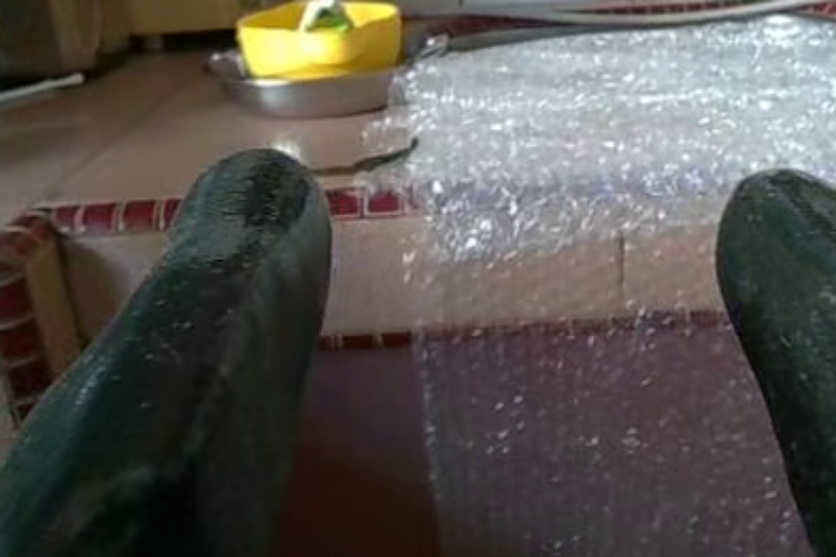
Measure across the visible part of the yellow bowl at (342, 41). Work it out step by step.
Real span ≈ 10.4 cm
Edges: (239, 41), (400, 41)
Span in the image = 400 - 239 = 161 px
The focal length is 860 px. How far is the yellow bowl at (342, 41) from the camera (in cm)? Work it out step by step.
Depth = focal length × real span / span in the image = 860 × 10.4 / 161 = 55.6 cm
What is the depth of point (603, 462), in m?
0.48
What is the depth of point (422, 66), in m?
0.52
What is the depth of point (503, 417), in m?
0.46
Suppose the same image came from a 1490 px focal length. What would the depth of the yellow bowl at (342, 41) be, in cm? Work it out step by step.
Depth = focal length × real span / span in the image = 1490 × 10.4 / 161 = 96.2 cm
